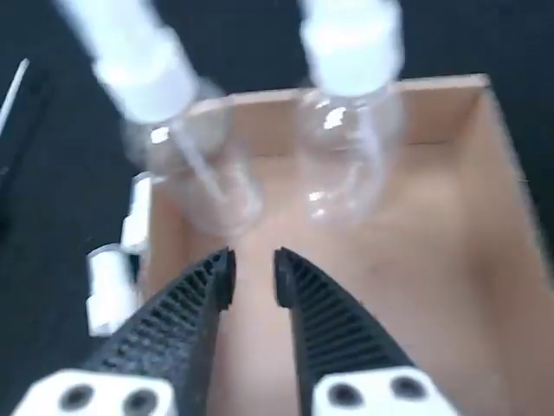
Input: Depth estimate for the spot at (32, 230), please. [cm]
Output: 21.9 centimetres.
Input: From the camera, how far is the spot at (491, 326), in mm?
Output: 180 millimetres.
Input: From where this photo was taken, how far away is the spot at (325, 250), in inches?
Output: 7.9 inches.
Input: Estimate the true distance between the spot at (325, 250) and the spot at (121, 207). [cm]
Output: 11.4 centimetres.
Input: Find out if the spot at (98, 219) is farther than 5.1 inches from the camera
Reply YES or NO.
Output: YES.
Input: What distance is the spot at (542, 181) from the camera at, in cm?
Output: 20.5 centimetres.
